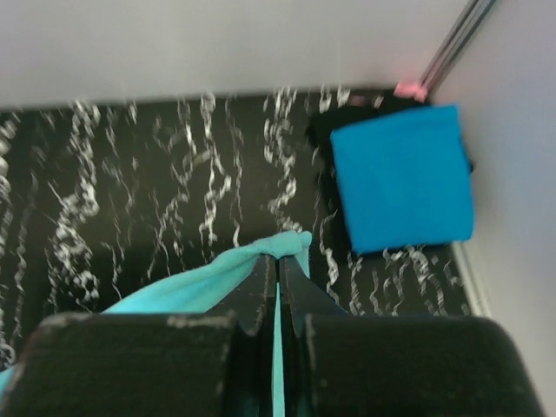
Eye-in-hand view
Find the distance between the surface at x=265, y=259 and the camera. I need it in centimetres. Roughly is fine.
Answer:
The camera is 13 centimetres from the surface at x=265, y=259.
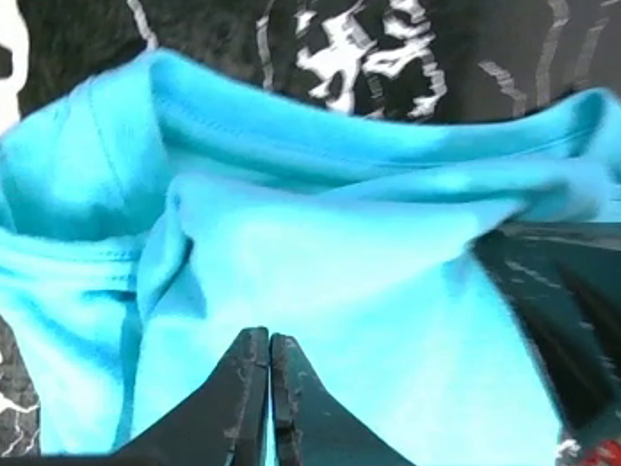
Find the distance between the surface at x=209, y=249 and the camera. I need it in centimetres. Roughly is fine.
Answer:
The camera is 18 centimetres from the surface at x=209, y=249.
